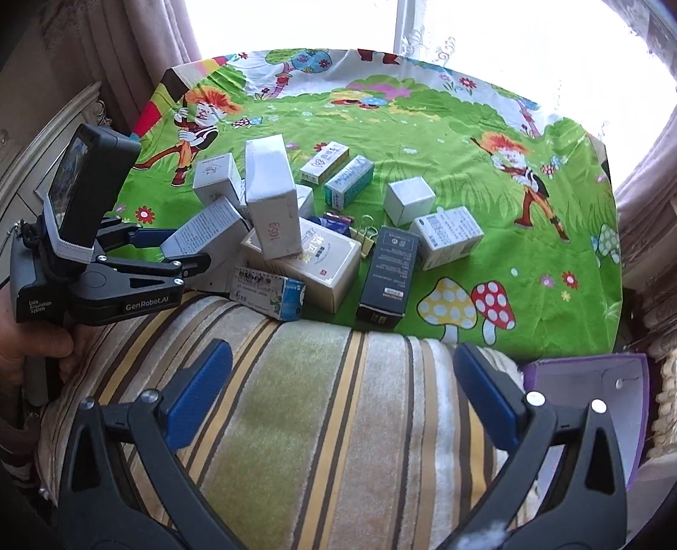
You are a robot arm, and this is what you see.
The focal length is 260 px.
How much farther from the camera is the spot at [306, 159] than the spot at [347, 202]? (in centimeters) Digits only.
Answer:
4.9
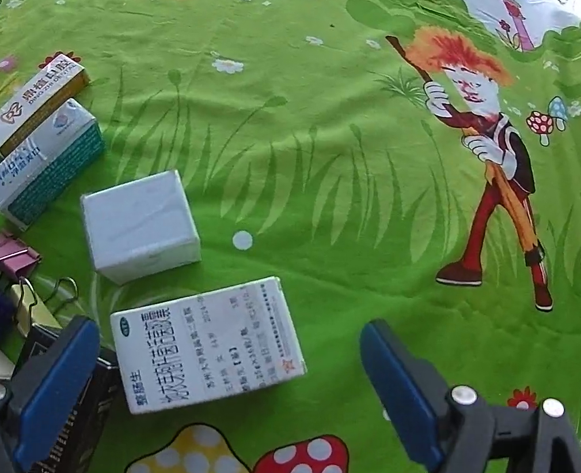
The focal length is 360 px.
How much farther from the camera is the spot at [274, 305] than the spot at [432, 428]? (in centimeters) Digits only.
Answer:
6.2
